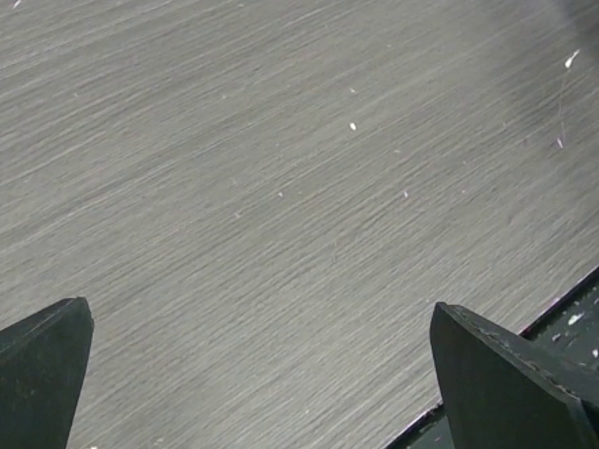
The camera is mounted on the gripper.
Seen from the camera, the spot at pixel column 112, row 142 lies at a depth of 367mm.
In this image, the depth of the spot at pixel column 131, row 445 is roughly 319mm.
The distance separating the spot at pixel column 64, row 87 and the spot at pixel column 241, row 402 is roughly 225mm.
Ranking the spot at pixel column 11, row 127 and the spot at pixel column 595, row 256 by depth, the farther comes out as the spot at pixel column 595, row 256.
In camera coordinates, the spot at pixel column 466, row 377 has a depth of 124mm.
